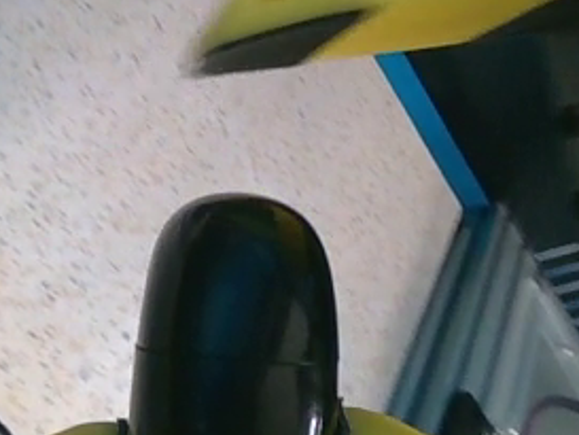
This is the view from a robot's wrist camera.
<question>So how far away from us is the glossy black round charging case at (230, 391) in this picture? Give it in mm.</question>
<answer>~73 mm</answer>
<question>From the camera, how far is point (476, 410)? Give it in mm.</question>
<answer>~559 mm</answer>
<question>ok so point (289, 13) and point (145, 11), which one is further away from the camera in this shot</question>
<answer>point (145, 11)</answer>
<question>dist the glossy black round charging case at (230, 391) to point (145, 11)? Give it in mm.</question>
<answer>~370 mm</answer>
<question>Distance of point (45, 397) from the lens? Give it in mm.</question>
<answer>~307 mm</answer>
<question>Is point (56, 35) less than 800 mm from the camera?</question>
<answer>yes</answer>
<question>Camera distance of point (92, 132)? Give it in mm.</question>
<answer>~364 mm</answer>
